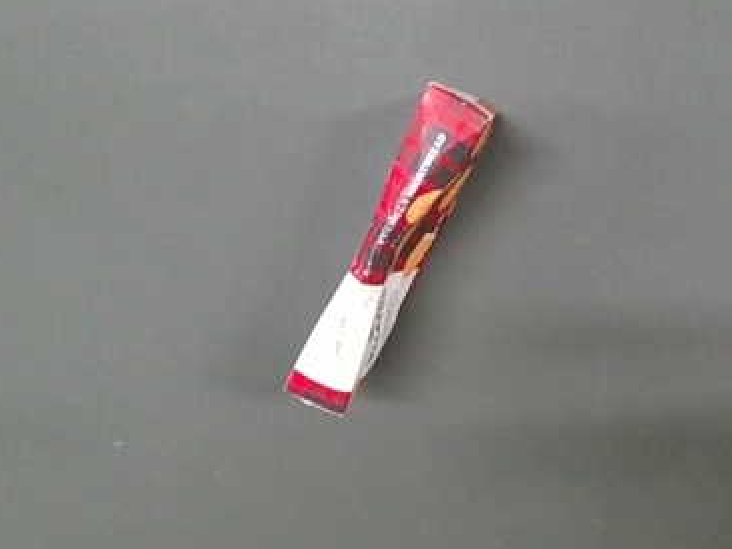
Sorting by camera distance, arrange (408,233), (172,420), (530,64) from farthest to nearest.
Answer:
(172,420)
(530,64)
(408,233)

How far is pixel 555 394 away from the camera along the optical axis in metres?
0.57

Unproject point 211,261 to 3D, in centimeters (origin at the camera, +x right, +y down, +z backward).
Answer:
(-11.2, -0.8, -59.2)

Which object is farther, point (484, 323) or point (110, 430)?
point (110, 430)

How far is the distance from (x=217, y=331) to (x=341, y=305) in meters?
0.17

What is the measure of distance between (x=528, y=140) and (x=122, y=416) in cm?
38.1

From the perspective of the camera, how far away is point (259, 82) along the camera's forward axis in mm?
558

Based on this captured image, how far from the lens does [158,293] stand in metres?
0.60

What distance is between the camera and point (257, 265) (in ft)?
1.93

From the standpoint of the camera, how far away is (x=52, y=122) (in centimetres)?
59.0

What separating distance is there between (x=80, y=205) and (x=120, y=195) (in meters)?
0.03

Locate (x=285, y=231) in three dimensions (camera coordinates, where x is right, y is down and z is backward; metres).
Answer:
(-0.057, -0.030, -0.578)

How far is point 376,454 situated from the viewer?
1.982ft

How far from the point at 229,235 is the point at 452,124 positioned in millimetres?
217

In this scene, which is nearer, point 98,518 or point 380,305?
point 380,305

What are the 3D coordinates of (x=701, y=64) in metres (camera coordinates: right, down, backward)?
(0.224, -0.141, -0.503)

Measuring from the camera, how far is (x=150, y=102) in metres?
0.57

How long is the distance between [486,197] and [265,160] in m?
0.16

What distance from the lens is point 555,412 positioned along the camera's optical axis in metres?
0.57

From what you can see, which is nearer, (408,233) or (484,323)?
(408,233)

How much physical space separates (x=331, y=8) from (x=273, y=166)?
0.372 ft

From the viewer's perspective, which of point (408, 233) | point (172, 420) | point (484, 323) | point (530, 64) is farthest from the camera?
point (172, 420)

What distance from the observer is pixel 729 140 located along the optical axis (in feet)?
1.67
